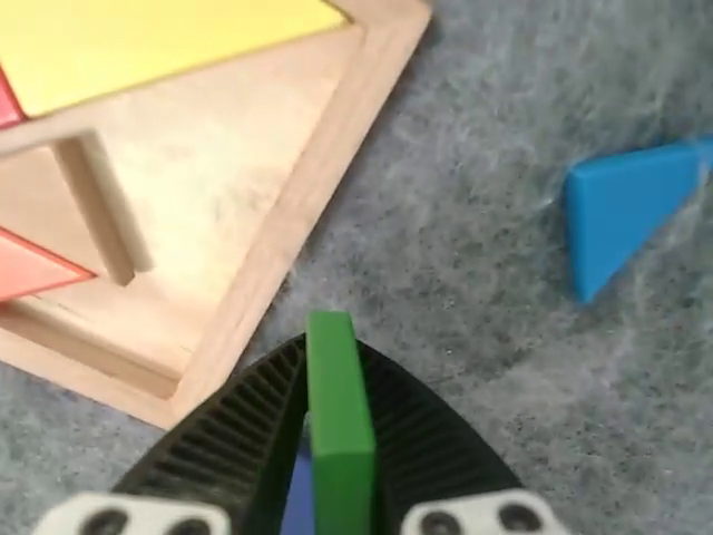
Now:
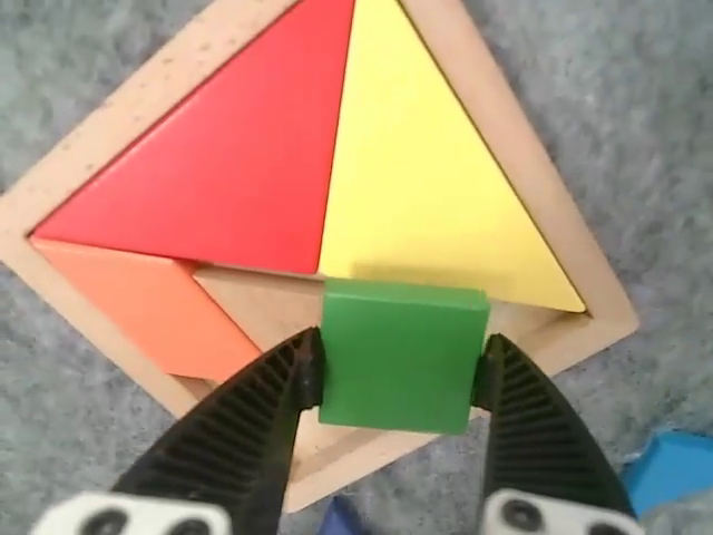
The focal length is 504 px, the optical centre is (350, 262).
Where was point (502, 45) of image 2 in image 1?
out of view
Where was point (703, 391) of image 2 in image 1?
[605, 90]
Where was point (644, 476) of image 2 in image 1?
[578, 228]
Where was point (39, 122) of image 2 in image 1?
out of view
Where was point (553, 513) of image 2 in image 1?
on the gripper
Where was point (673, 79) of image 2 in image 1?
out of view
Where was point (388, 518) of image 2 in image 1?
hidden
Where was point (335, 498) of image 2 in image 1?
hidden
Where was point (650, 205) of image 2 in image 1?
out of view
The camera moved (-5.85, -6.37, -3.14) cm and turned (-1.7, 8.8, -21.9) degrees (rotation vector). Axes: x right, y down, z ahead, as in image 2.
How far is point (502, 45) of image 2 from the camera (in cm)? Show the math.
Same point in image 1: out of view, so can't triangulate
Estimated depth ~ 11.9 cm
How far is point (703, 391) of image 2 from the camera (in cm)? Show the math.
Same point in image 1: (605, 90)
Lens distortion: small
With the camera's turn undone = (605, 90) rotated by (1.7, -8.8, 21.9) degrees = (562, 173)
Disparity in y = 173 - 391 = -218 px
Pixels from centre = 173 - 262 = -89 px
Depth = (focal length * move down - pixels from centre * move ahead) / disparity = (504 * (-6.37) - (-89) * (-3.14)) / (-218) = (-3210.48 - 279.46) / (-218) = -3489.94 / (-218) = 16.0 cm
